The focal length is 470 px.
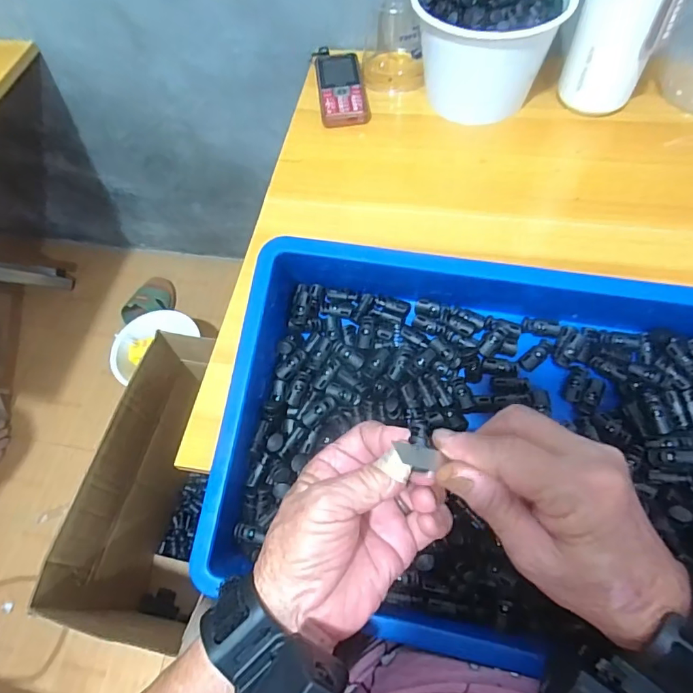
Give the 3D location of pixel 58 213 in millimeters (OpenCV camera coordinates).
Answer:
(-672, -310, 1098)

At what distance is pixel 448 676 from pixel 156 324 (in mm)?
869

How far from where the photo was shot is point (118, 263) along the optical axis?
3.888 feet

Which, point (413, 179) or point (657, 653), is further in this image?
point (413, 179)

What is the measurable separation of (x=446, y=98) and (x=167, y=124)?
1.674ft

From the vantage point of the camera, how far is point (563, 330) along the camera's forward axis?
1.176 ft

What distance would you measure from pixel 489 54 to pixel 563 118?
123 millimetres

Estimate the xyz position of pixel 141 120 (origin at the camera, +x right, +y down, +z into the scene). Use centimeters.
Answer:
(-36.0, -39.7, 82.5)

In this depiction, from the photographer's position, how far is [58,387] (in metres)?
1.045

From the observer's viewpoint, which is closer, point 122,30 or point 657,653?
point 657,653

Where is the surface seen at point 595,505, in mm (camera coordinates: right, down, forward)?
(114, 73, 215)

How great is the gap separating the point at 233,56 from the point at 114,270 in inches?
26.83

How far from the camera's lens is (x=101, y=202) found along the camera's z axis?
3.526ft

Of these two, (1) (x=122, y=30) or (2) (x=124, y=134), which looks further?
(2) (x=124, y=134)

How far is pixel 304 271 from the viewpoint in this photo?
0.374m

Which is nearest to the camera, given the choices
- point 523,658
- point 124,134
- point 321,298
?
point 523,658

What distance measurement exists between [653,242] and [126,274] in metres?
1.106

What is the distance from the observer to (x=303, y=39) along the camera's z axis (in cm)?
66.8

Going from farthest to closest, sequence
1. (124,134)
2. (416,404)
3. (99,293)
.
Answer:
1. (99,293)
2. (124,134)
3. (416,404)

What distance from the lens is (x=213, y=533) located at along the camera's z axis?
0.307 metres

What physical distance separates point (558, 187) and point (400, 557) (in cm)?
44.1

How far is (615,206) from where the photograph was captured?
50.6 centimetres

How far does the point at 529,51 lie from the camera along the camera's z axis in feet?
1.685
